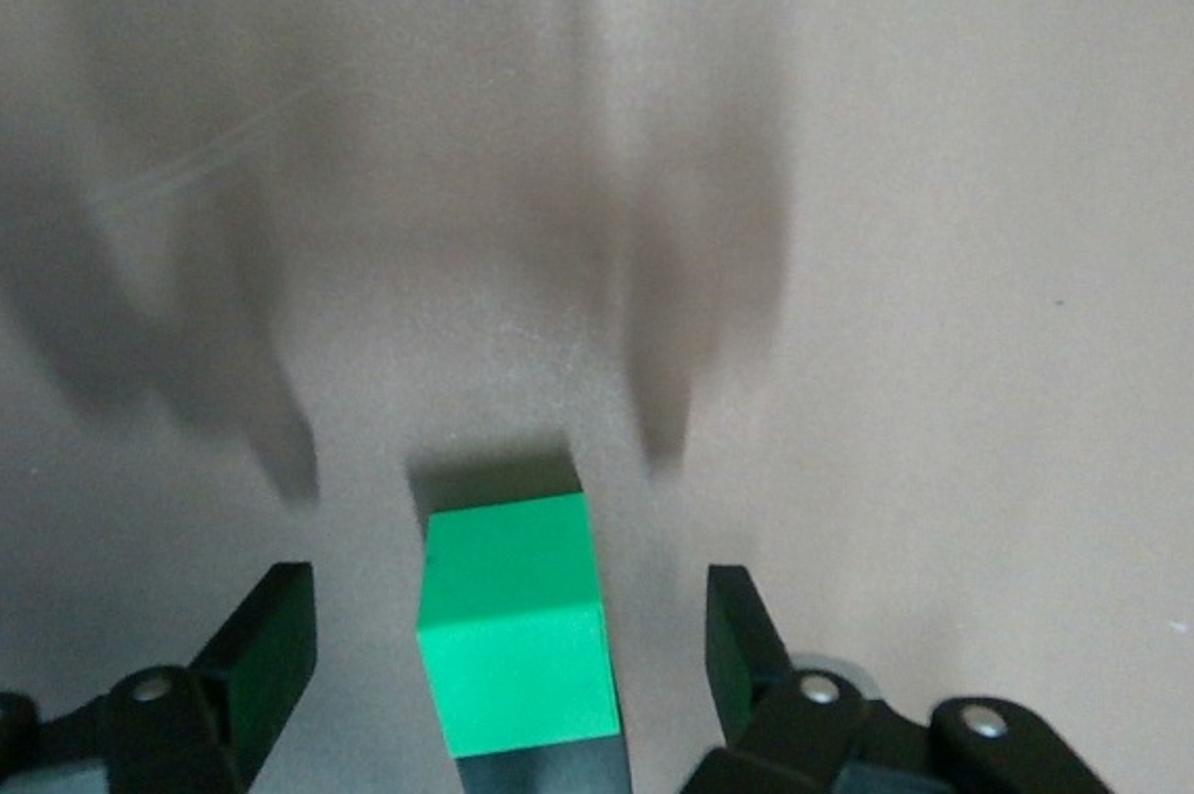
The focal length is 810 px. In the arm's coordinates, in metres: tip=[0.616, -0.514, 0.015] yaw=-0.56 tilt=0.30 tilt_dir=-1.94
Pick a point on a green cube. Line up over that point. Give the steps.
Green cube: at (513, 623)
Spot straight below the gripper: (511, 628)
Error right in the image ≈ 0.001 m
Error up in the image ≈ 0.019 m
Image right, in the arm's axes = (cos(yaw), sin(yaw)) = (cos(-0.56), sin(-0.56)) = (0.847, -0.531)
Image up, in the arm's axes = (-sin(yaw), cos(yaw)) = (0.531, 0.847)
Move = error right × image right + error up × image up = 0.001 × (0.847, -0.531) + 0.019 × (0.531, 0.847) = (0.011, 0.016) m
Target = tip + move = (0.616, -0.514) + (0.011, 0.016) = (0.627, -0.498) m
Length of the move = √(0.011² + 0.016²) = 0.019 m
Already lined up (within 0.02 m)? 0.019 < 0.02, so yes
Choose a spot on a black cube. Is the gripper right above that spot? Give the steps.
Black cube: at (546, 786)
Spot straight below the gripper: (511, 628)
Error right in the image ≈ 0.006 m
Error up in the image ≈ -0.021 m
Image right, in the arm's axes = (cos(yaw), sin(yaw)) = (cos(-0.56), sin(-0.56)) = (0.847, -0.531)
Image up, in the arm's axes = (-sin(yaw), cos(yaw)) = (0.531, 0.847)
Move = error right × image right + error up × image up = 0.006 × (0.847, -0.531) + (-0.021) × (0.531, 0.847) = (-0.006, -0.021) m
Target = tip + move = (0.616, -0.514) + (-0.006, -0.021) = (0.610, -0.535) m
Length of the move = √((-0.006)² + (-0.021)²) = 0.022 m
Lined up (within 0.02 m)? 0.022 ≥ 0.02, so no
